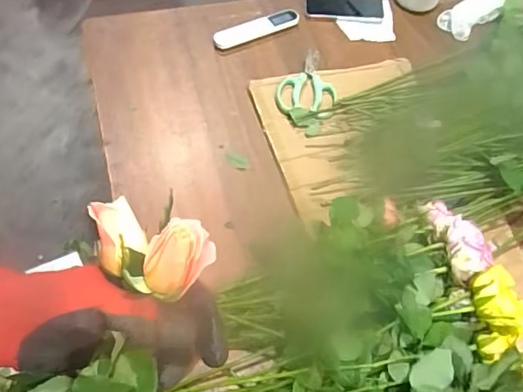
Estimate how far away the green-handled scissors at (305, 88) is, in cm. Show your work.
Edges: (308, 52), (333, 105)
Physical span parallel to the image plane ≈ 10.2 cm
Span in pixels = √((333 − 308)² + (105 − 52)²) = 59 px
Focal length ≈ 490 px
Depth = focal length × physical span ÷ span in pixels = 490 × 10.2 ÷ 59 = 84.7 cm
